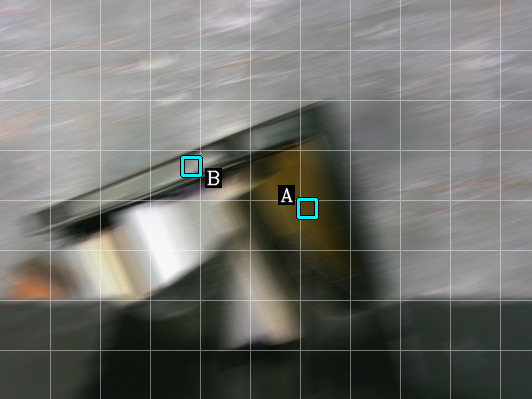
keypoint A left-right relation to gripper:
Right
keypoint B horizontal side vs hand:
Left
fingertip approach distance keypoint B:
5 millimetres
